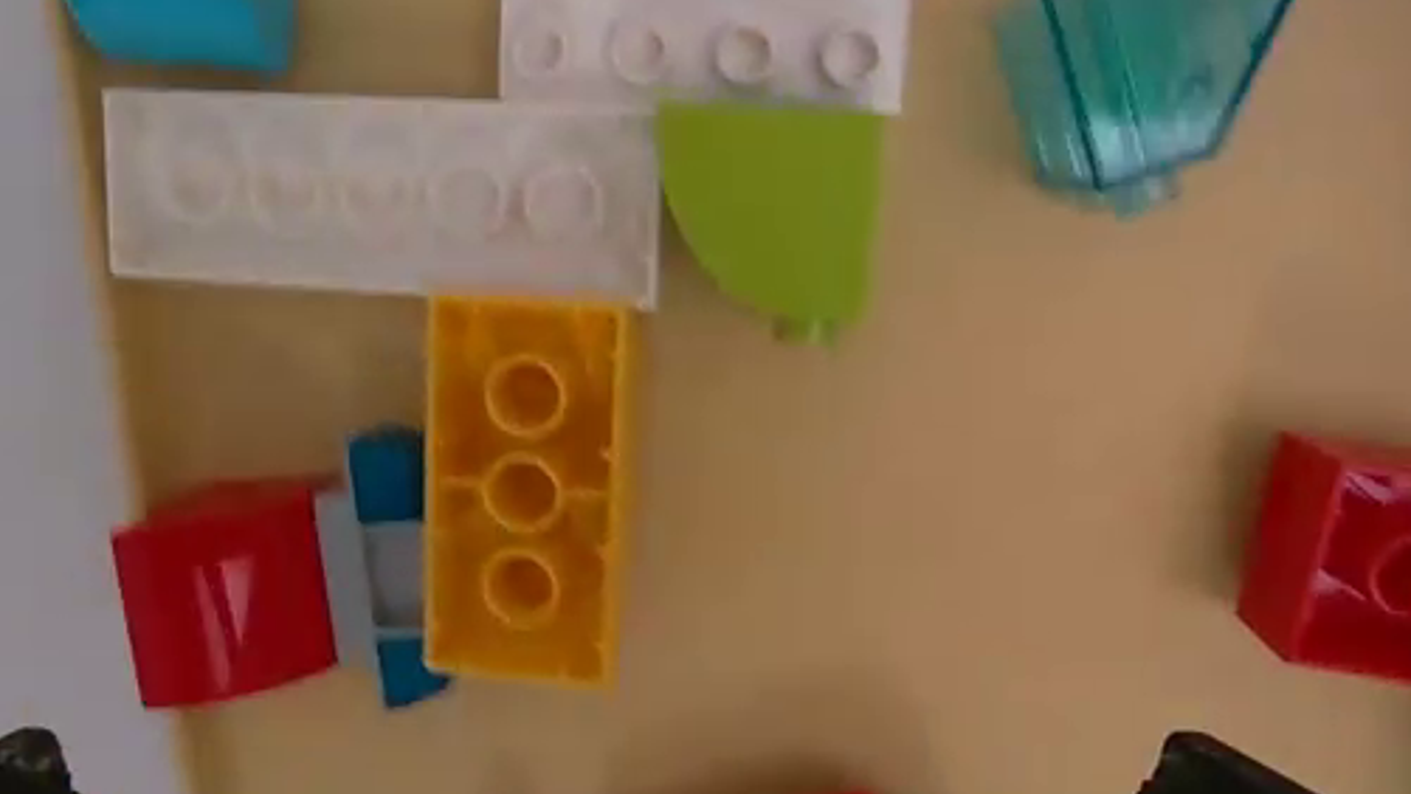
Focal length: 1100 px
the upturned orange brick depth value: 18.5 cm
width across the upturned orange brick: 3.3 cm
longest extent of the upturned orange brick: 6.3 cm
